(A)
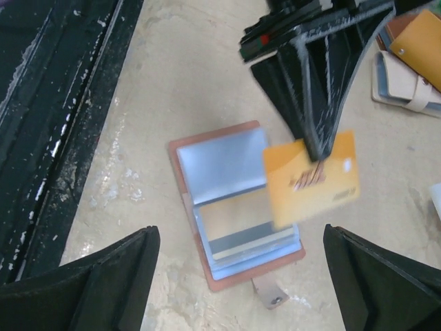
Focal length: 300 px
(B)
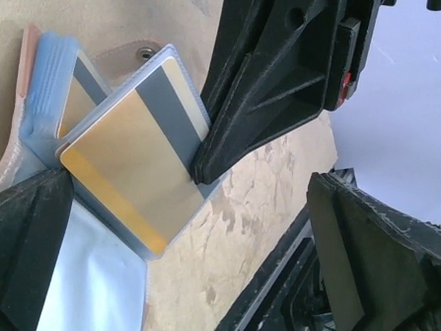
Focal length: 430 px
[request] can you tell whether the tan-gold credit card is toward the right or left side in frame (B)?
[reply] left
